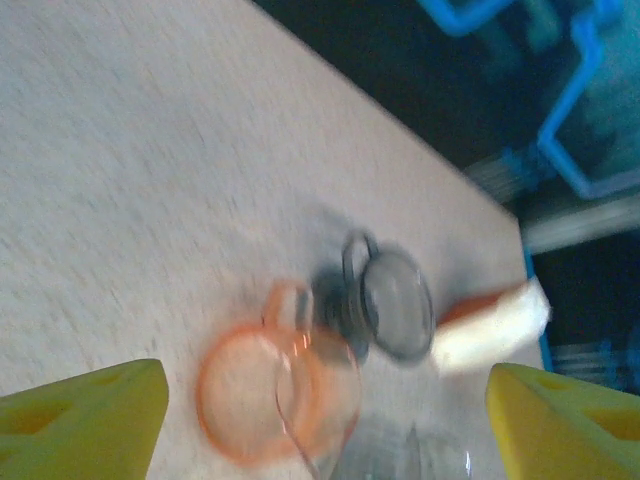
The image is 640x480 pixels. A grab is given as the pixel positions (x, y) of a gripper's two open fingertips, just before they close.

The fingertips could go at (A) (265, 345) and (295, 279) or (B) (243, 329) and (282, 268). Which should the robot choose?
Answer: A

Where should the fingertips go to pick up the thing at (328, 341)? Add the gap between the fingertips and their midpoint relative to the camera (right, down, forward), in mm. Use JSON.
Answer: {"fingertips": [[292, 263], [299, 377]], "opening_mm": 87, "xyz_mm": [-18, 60, 298]}

